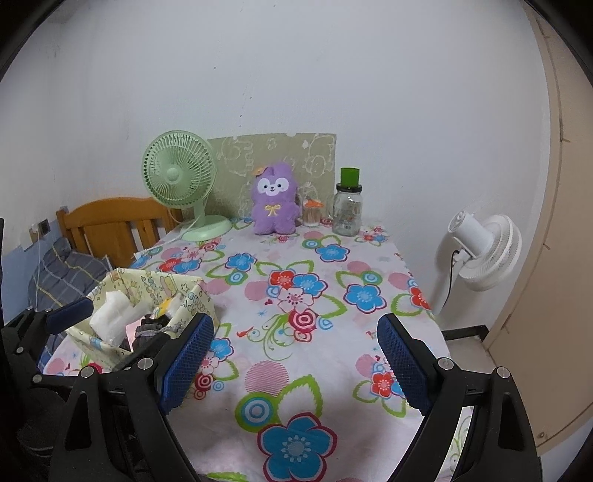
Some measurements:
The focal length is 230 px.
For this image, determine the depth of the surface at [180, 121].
62.1 centimetres.
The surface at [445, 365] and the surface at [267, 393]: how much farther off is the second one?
18.2 centimetres.
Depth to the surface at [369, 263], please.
50.6 centimetres.
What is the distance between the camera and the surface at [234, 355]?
30.0 centimetres.
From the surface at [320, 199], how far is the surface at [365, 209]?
15.7 centimetres.
